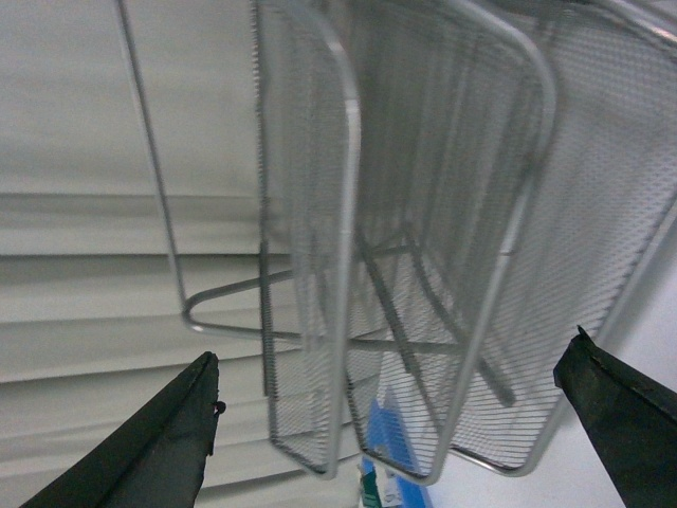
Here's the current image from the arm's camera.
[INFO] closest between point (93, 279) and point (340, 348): point (340, 348)
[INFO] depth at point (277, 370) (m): 0.327
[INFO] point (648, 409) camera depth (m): 0.075
